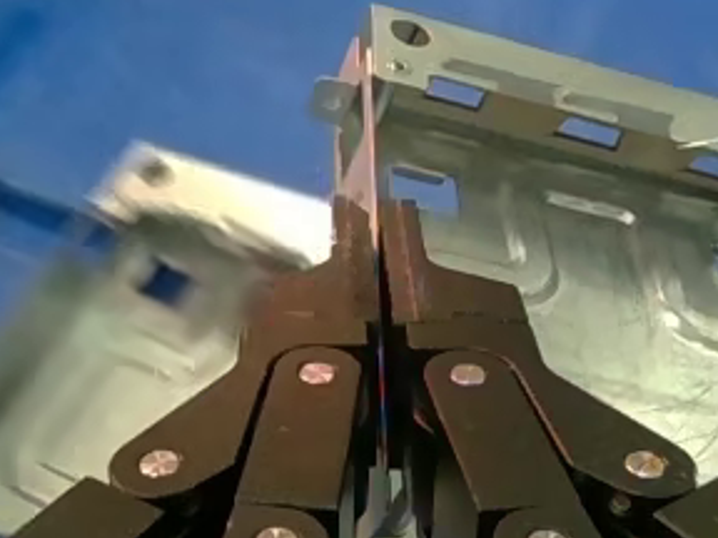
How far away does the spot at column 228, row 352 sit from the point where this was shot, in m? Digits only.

0.276

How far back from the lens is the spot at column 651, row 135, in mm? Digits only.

193

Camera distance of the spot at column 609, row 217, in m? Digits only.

0.196

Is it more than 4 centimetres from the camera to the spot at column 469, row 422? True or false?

true

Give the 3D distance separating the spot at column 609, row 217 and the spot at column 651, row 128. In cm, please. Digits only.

1.7

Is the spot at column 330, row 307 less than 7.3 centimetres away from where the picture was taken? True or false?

false

